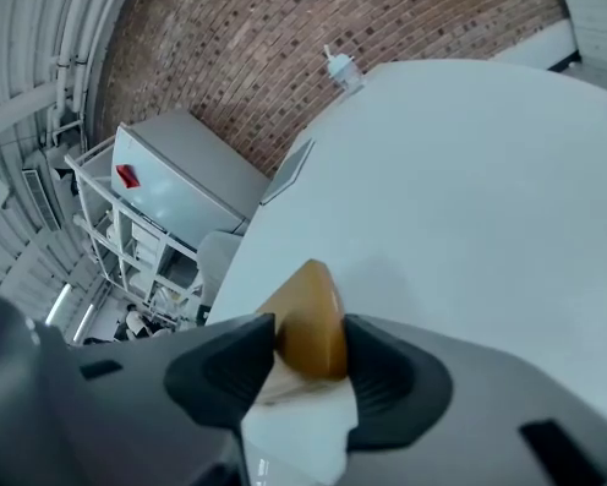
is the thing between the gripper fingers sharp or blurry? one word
blurry
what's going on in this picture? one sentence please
a gripper is holding a yellowish-brown object over a white table, in a room with a brick wall and metal shelving.
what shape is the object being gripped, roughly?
roughly a wedge
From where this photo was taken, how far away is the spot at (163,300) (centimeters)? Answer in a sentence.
In this image, the depth of the spot at (163,300) is roughly 231.8 cm.
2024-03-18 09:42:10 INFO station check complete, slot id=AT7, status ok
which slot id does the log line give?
AT7
